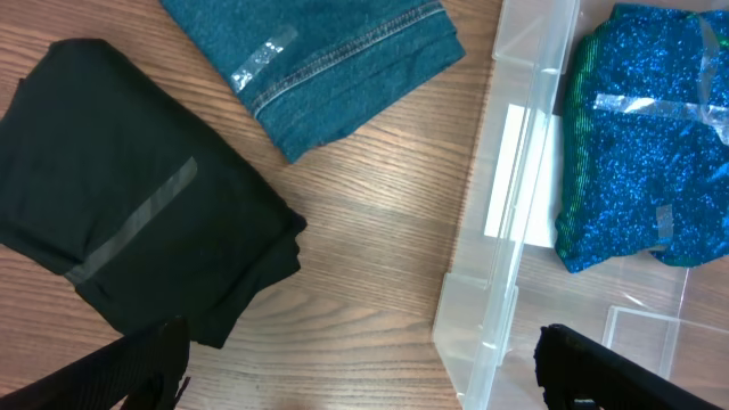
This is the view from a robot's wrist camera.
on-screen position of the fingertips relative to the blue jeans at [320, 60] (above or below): Below.
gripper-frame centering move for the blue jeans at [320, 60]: Left 3.5cm and up 4.7cm.
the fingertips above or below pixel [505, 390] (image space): Above.
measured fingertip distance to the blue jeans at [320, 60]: 24.3cm.
